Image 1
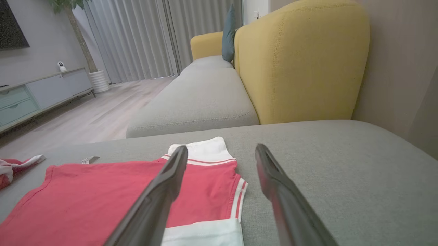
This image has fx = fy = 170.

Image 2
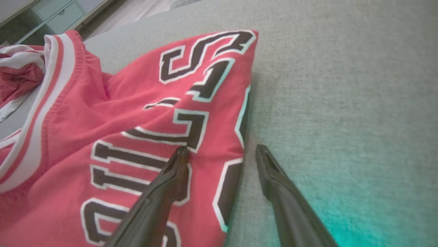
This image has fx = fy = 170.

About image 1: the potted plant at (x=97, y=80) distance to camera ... 296.7 cm.
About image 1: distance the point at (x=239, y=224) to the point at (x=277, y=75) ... 46.0 cm.
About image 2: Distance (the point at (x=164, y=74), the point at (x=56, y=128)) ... 7.7 cm.
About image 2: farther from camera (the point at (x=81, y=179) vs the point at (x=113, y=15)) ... The point at (x=113, y=15).
